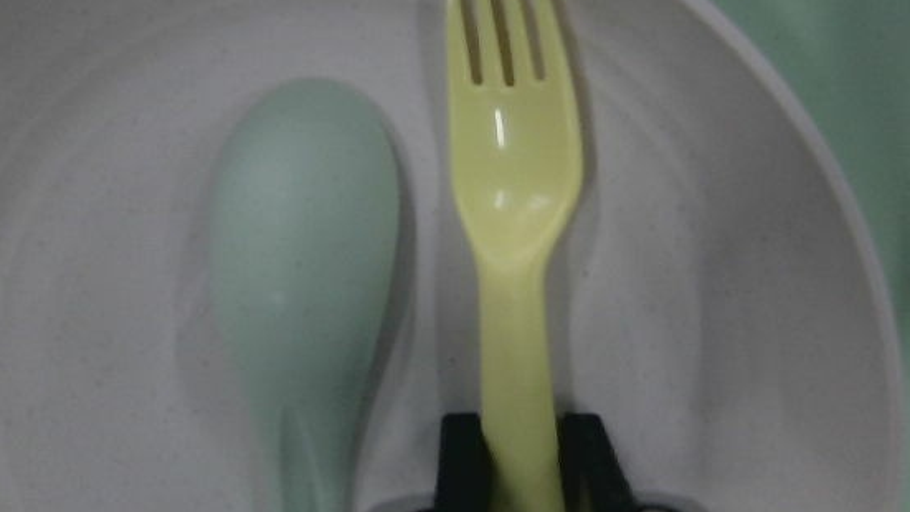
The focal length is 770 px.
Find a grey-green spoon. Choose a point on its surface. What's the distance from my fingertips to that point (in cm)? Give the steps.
Where the fingertips would meet: pixel (521, 463), depth ≈ 16.0 cm
Grey-green spoon: pixel (304, 251), depth ≈ 13.9 cm
Ahead = object depth − fingertip depth = 13.9 − 16.0 = -2.1 cm
Right of the fingertips ≈ -4.1 cm
Down from the fingertips ≈ -4.6 cm
Distance = √(ahead² + right² + down²) = √((-2.1)² + (-4.1)² + (-4.6)²) = 6.5 cm
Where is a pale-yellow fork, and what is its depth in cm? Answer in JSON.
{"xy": [511, 170], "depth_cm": 14.0}
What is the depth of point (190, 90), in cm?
14.8
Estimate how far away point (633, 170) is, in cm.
14.4
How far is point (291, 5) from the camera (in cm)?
14.4
